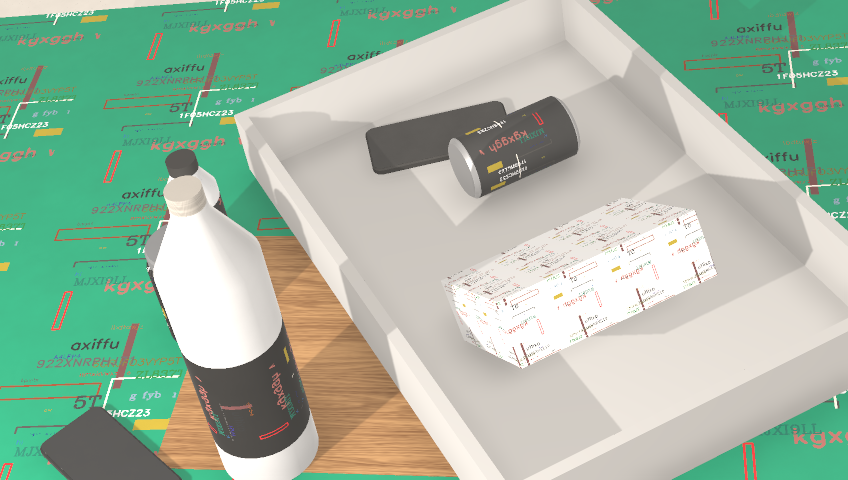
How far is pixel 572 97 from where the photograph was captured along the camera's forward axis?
1708 millimetres

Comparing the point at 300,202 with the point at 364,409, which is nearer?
the point at 364,409

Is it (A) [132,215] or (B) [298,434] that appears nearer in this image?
(B) [298,434]

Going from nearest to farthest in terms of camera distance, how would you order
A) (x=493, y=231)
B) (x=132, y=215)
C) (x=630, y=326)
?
(x=630, y=326) → (x=493, y=231) → (x=132, y=215)

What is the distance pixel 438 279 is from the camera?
153.3 cm

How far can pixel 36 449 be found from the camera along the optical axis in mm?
1453

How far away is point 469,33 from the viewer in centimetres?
171.9

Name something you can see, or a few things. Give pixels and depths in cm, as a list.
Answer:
- bottle [233,339]: 125.5 cm
- can [514,146]: 157.6 cm

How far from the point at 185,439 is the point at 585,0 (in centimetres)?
65.2

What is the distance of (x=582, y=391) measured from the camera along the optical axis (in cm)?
140.1

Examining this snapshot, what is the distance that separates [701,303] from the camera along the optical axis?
4.780 ft

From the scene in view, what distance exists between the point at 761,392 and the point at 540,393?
203mm

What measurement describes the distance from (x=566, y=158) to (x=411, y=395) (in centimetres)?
34.9

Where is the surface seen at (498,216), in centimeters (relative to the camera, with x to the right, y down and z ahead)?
(7.5, -2.4, 158.6)

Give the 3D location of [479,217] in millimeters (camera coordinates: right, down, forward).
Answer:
(56, -23, 1589)

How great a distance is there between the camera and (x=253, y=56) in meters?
1.860

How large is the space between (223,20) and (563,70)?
44.5 cm

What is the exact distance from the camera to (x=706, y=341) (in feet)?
4.665
